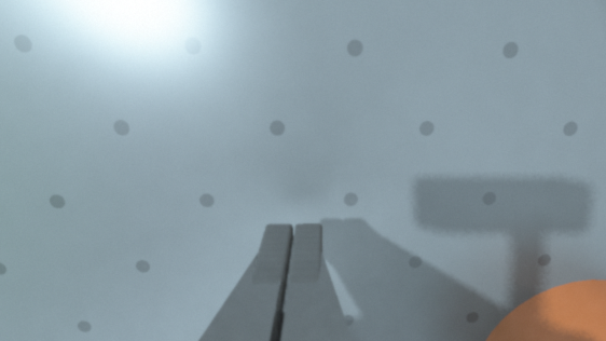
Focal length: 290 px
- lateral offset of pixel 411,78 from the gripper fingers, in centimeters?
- Right 4.8cm.
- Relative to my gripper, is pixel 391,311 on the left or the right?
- Right.
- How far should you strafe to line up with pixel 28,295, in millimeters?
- Left 131mm.
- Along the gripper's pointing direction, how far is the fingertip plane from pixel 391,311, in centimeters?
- 2.1cm.
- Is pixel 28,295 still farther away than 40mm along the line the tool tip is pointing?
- No.
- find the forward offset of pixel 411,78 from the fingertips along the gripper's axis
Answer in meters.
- 0.043m.
